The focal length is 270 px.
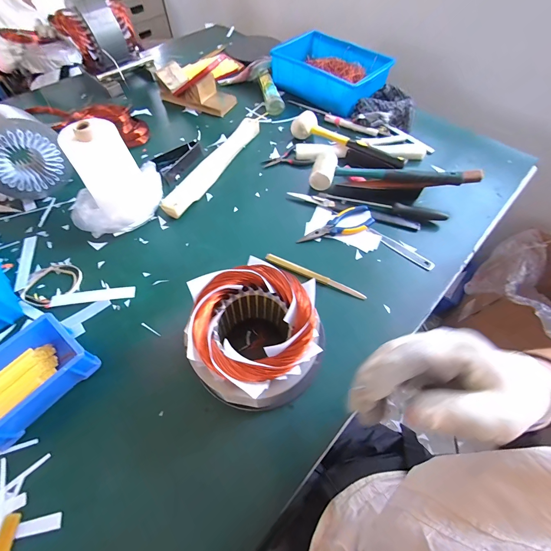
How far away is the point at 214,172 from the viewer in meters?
0.614

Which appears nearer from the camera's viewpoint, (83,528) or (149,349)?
(83,528)

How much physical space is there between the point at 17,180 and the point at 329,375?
683 millimetres

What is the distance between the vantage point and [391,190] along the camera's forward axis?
1.915ft

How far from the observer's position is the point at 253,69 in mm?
803

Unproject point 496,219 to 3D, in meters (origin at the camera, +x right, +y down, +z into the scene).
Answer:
(0.446, -0.114, 0.553)

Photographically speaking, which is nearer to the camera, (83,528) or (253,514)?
(83,528)

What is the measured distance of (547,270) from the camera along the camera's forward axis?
3.484 ft

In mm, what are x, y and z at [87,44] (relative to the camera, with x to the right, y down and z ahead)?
(-491, -605, 716)

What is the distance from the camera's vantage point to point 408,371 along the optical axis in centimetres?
17.2

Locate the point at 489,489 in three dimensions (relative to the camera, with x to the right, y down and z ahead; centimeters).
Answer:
(17.4, 17.5, 22.3)

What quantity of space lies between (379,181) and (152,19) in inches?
98.09

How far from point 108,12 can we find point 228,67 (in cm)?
33.0

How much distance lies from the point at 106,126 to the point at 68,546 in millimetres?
545

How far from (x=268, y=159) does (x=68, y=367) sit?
1.802 ft

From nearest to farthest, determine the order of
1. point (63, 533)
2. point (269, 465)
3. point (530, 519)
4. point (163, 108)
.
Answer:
point (530, 519) → point (63, 533) → point (269, 465) → point (163, 108)

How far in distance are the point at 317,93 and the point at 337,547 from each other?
36.87 inches

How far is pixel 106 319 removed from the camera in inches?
17.24

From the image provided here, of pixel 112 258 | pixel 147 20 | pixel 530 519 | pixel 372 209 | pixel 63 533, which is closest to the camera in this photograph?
pixel 530 519

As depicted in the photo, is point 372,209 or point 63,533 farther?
point 372,209

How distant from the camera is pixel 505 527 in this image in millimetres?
201

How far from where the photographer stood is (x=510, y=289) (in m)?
0.859

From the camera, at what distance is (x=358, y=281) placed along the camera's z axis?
47.7 centimetres
